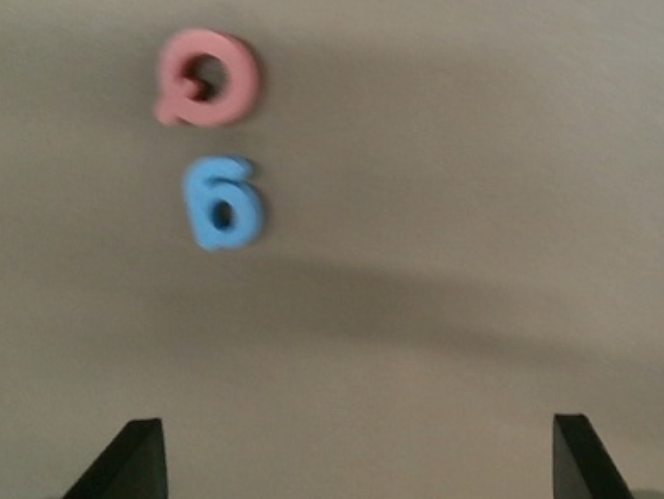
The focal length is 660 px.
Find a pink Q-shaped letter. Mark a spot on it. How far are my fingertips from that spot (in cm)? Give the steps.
Where the fingertips would meet: pixel (359, 428), depth ≈ 16.4 cm
Pink Q-shaped letter: pixel (184, 104), depth ≈ 22.7 cm
Forward = object depth - fingertip depth = 22.7 - 16.4 = 6.3 cm
Right of the fingertips ≈ -6.4 cm
Down from the fingertips ≈ -8.9 cm
Distance = √(forward² + right² + down²) = √(6.3² + (-6.4)² + (-8.9)²) = 12.6 cm
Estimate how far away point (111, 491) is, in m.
0.120
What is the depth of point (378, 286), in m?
0.240
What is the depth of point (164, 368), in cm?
25.8
